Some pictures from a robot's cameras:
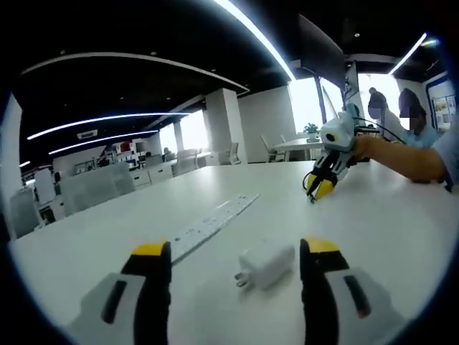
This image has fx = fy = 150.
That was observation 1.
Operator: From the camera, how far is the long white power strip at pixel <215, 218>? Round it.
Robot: 1 foot
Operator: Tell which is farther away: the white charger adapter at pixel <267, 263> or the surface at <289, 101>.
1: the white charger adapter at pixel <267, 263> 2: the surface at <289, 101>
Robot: 2
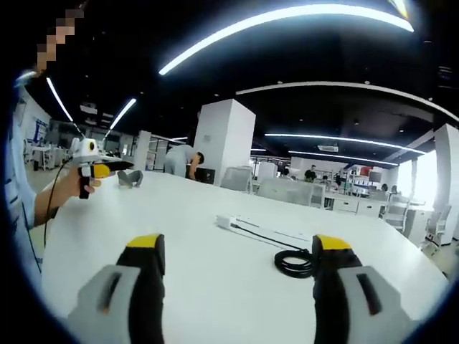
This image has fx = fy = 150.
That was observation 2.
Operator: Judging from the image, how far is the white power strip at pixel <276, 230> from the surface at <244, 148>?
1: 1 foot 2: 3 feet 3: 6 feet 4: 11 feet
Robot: 4
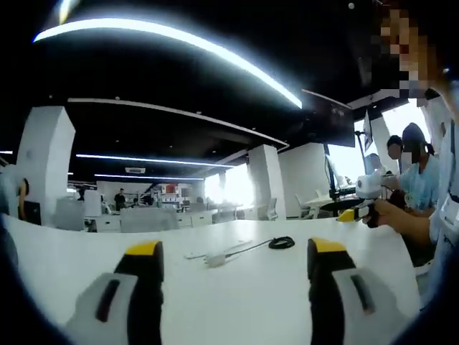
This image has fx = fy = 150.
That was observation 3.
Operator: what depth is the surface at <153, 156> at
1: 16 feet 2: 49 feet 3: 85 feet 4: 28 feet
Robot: 1
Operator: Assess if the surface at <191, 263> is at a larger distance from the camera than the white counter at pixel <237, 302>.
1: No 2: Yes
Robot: 2
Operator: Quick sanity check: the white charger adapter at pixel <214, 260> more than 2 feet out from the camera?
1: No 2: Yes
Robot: 1
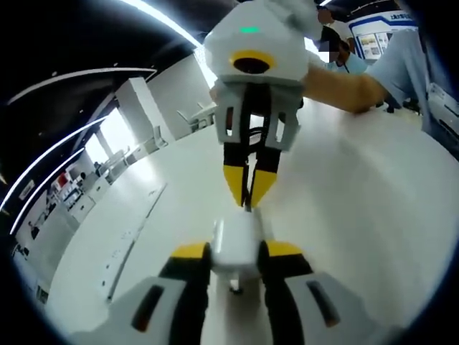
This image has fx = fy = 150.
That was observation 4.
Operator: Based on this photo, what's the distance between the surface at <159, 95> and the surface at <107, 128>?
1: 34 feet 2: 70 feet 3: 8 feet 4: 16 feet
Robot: 3
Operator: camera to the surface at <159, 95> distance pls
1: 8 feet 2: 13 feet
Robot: 2
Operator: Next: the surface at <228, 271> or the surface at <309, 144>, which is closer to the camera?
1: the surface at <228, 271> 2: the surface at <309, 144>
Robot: 1
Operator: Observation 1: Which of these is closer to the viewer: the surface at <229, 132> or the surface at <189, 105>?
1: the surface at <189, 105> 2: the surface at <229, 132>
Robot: 2
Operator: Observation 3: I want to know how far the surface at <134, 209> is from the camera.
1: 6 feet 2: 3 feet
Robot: 2
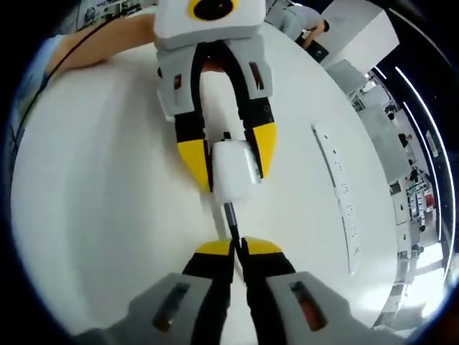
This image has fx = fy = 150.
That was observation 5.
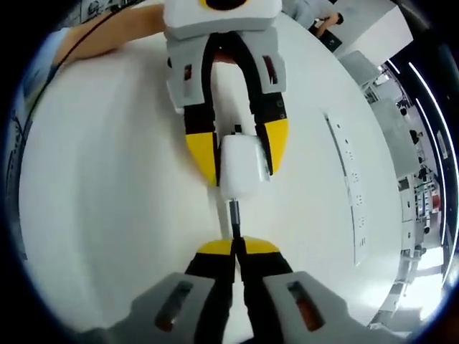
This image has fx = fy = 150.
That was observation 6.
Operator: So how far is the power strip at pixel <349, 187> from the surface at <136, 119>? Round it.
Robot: 1 foot
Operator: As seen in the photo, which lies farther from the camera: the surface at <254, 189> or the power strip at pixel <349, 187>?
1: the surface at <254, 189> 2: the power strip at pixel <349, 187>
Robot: 2
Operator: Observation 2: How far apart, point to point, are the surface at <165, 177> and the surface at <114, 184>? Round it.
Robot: 3 feet
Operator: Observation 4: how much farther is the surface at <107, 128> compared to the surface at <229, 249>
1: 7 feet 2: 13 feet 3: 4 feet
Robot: 2
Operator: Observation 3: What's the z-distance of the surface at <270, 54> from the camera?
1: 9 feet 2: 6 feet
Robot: 2
